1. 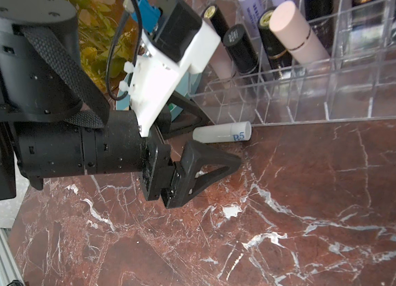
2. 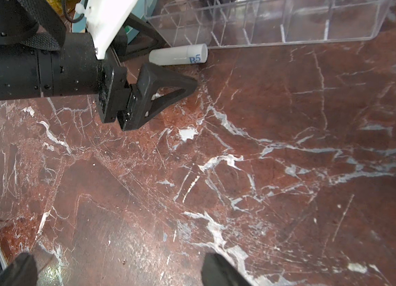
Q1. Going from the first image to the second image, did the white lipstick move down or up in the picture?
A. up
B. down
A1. A.

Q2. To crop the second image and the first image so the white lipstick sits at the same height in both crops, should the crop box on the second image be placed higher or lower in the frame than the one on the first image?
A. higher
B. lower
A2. A.

